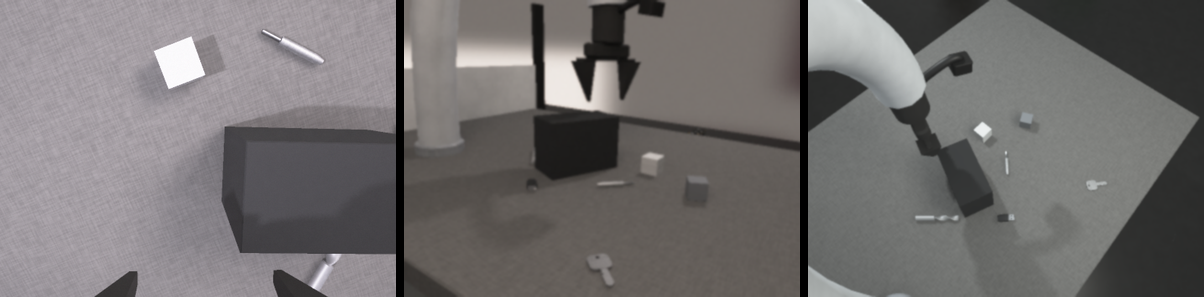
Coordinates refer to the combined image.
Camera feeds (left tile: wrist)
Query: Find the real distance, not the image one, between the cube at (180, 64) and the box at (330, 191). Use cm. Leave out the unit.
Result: 13.6
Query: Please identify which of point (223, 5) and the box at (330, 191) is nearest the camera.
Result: box at (330, 191)
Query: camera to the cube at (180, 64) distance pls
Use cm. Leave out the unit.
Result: 21.9
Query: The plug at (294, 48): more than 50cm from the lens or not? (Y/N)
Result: N
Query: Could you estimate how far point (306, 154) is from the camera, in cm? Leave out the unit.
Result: 16.7
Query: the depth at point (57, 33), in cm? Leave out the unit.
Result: 24.0
